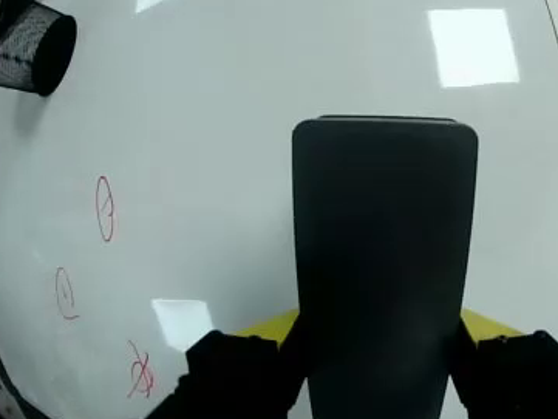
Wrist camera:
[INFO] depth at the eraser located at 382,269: 9 centimetres.
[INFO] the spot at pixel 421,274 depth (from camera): 8 centimetres.
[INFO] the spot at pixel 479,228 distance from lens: 15 centimetres.
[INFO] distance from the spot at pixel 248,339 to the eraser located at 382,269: 4 centimetres.
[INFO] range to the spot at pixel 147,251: 22 centimetres.
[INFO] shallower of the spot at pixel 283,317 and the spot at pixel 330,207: The spot at pixel 330,207.
